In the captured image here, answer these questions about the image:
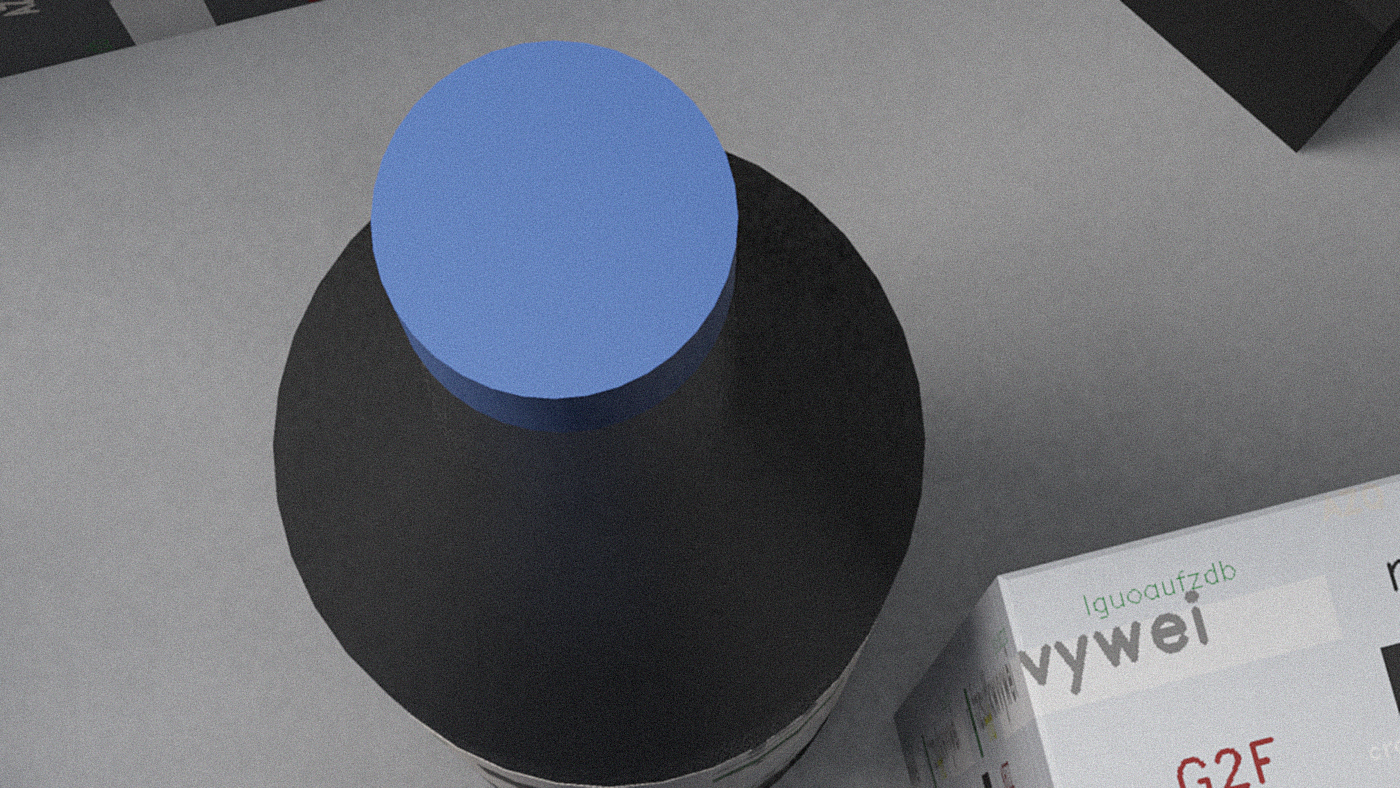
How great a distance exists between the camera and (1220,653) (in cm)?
35.8

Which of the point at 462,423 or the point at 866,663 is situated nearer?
the point at 462,423

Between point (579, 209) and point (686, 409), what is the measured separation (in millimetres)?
36

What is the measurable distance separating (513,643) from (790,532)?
0.032 m

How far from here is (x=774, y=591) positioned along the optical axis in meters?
0.354

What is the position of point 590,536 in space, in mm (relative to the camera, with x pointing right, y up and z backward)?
(-11, -14, -330)

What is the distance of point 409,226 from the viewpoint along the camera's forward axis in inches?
10.49

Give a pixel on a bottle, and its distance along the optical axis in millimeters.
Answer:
(597, 435), 288 millimeters

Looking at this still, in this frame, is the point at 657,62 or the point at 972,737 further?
the point at 657,62

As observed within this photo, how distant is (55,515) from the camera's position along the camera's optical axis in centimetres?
56.6

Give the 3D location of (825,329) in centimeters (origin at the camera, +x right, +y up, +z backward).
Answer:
(1.4, 0.7, -35.6)

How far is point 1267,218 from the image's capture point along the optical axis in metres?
0.575

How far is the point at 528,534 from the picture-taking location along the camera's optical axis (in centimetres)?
33.1

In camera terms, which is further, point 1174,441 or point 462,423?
point 1174,441

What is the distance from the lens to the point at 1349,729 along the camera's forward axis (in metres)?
0.356

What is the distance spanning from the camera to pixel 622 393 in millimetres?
268

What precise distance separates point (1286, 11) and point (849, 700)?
13.8 cm

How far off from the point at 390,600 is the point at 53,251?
9.24 inches
